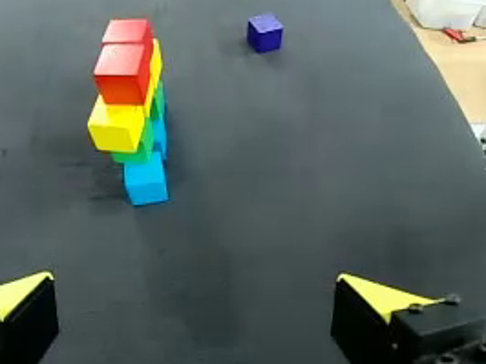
Getting the red cube located at (125, 63) to the purple cube located at (267, 30) means moving it which way on screen, right or left?
Answer:
Right.
To land on the red cube located at (125, 63), should the blue cube located at (145, 178) move up or down on screen?
Answer:
Up.
Which way, up or down in the image, would the yellow cube located at (116, 123) have to slide to end up at the red cube located at (125, 63)?
Answer:
Up.
